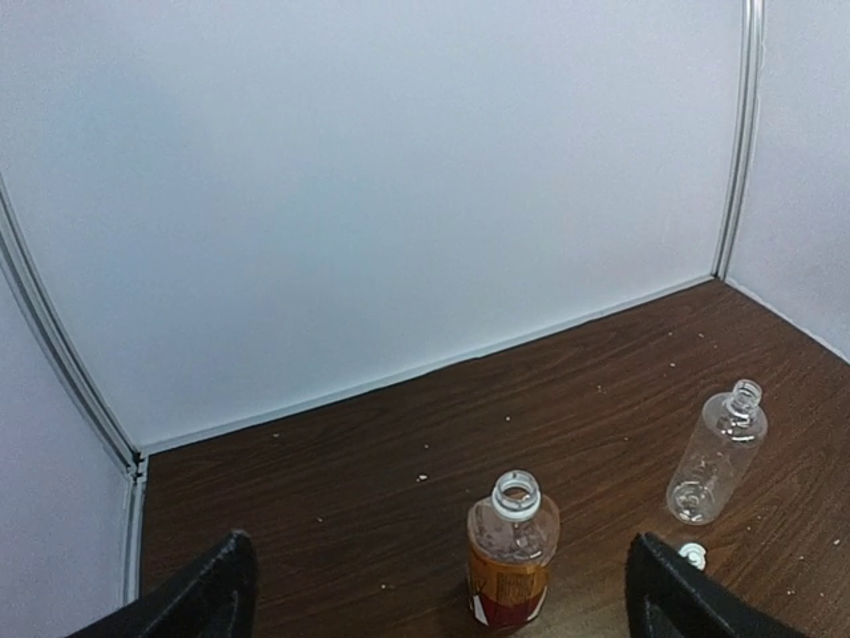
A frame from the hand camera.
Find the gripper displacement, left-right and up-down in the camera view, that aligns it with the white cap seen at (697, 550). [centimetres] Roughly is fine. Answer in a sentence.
I'd say 25 centimeters to the right and 25 centimeters down.
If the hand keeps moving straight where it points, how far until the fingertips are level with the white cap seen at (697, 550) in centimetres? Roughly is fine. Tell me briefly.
About 17 centimeters, forward only.
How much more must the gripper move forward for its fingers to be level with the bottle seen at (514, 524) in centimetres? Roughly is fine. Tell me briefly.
Roughly 13 centimeters ahead of the tips.
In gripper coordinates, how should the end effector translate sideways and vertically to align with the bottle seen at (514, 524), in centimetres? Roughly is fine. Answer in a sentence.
To line the gripper up with the bottle seen at (514, 524) in its own frame, it should move 5 centimeters to the right and 14 centimeters down.
